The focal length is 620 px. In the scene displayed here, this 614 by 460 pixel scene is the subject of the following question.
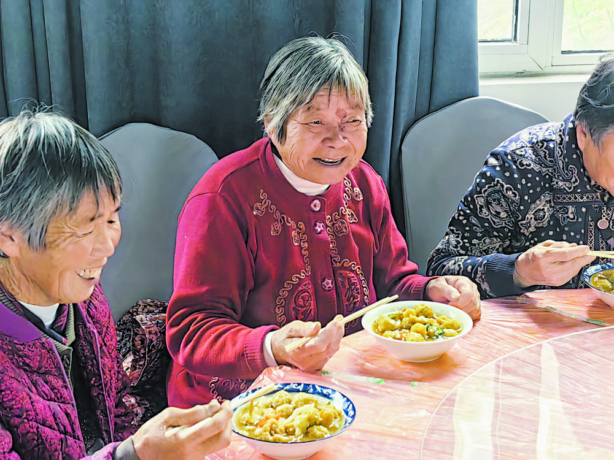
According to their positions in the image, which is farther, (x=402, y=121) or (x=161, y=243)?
(x=402, y=121)

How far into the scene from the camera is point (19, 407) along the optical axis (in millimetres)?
886

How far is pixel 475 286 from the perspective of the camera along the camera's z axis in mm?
1407

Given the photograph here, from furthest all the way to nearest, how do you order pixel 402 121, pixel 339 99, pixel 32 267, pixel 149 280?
pixel 402 121
pixel 149 280
pixel 339 99
pixel 32 267

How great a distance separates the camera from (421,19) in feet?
7.28

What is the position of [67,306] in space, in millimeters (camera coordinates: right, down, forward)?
(-399, 128, 1038)

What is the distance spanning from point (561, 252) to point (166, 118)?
129 cm

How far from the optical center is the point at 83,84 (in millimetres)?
1974

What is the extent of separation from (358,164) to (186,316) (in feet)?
2.13

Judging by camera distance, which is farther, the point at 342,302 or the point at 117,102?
the point at 117,102

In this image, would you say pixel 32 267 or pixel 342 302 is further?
pixel 342 302

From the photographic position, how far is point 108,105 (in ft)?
6.42

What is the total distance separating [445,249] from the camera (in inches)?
67.3

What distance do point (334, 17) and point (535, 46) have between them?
1031 mm

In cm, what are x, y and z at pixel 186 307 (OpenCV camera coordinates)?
(-26, 17, 134)

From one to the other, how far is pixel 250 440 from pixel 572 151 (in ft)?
4.00

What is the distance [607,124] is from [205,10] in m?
1.23

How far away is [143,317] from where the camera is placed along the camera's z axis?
166 centimetres

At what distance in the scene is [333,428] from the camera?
0.91 meters

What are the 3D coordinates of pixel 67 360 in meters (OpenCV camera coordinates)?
(-0.41, 0.22, 1.05)

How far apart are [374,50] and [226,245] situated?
108 cm

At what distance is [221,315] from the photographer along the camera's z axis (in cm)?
134

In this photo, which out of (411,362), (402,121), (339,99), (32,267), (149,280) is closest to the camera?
(32,267)
